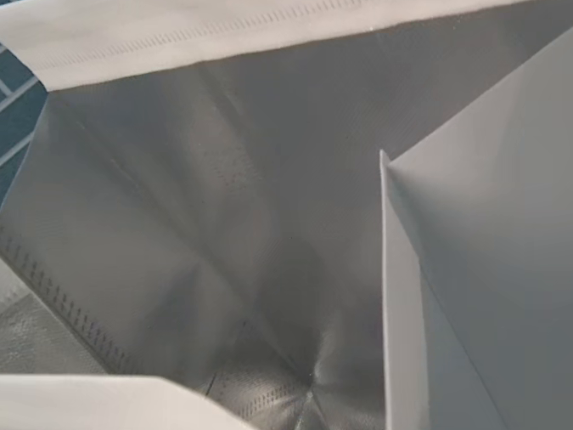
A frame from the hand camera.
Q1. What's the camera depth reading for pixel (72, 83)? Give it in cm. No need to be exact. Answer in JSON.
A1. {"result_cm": 25}

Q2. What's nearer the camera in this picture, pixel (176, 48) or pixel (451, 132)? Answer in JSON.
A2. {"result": "pixel (451, 132)"}

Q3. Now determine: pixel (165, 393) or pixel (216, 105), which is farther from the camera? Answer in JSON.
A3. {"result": "pixel (216, 105)"}

